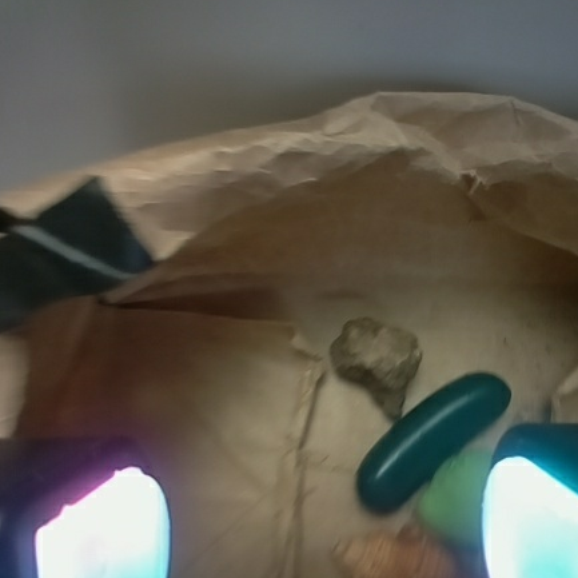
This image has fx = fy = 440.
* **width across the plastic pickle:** 0.022 metres
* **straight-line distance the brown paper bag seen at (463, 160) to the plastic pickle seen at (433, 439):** 0.101 metres
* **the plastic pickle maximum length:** 0.072 metres
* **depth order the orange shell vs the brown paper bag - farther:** the orange shell
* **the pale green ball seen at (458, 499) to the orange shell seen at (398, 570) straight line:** 0.033 metres
